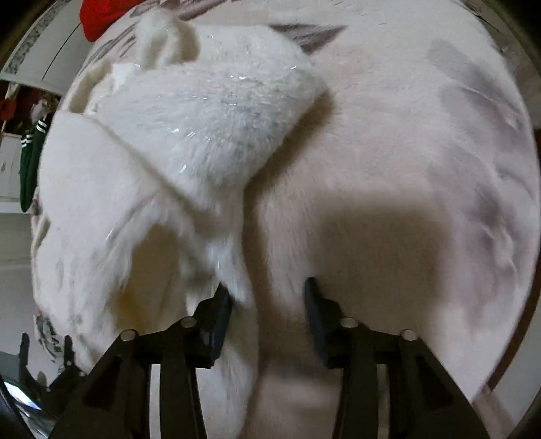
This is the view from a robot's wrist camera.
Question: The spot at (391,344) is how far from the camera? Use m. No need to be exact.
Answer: 0.06 metres

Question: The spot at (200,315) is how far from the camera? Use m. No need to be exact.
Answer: 0.08 metres

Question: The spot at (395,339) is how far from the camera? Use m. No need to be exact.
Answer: 0.06 metres

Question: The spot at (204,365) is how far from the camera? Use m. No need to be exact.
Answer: 0.06 metres

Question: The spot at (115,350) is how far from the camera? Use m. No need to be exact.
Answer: 0.05 metres

